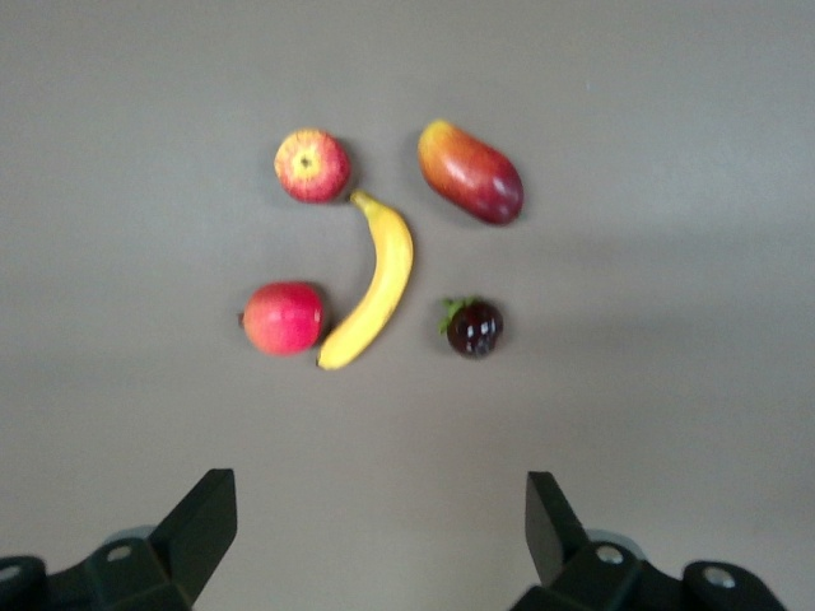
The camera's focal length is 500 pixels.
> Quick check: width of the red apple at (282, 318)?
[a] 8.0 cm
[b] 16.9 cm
[a]
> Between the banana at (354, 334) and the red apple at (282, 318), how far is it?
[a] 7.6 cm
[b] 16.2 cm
[a]
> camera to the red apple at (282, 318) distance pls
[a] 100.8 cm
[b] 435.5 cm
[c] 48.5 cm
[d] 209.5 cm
[c]
